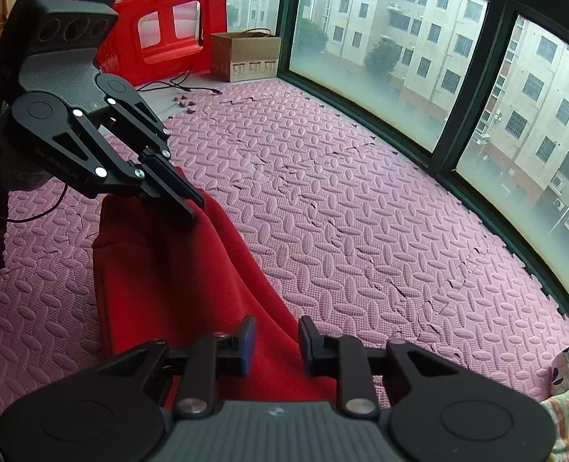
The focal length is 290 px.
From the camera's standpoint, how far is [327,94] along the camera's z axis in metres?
0.714

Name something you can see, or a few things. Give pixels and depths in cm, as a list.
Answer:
- red cloth (184,294): 17.4 cm
- pink mat (353,225): 37.1 cm

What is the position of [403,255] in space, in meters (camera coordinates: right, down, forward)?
(0.154, 0.029, 0.347)

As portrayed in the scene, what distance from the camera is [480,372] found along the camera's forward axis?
239 mm

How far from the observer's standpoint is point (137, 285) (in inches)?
7.03

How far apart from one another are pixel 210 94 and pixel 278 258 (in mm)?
521

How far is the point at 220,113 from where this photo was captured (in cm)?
56.4

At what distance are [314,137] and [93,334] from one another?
47.7 centimetres

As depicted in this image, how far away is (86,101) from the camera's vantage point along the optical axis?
148 millimetres

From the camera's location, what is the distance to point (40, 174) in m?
0.161

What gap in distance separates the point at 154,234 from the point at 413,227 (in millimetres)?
345

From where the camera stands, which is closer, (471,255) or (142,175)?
(142,175)

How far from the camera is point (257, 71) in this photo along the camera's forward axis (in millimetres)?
777

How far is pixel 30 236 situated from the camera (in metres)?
0.275

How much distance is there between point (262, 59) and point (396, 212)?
0.643m

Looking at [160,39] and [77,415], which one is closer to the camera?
[77,415]

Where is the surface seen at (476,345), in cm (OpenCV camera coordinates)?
(23.0, 12.9, 26.4)
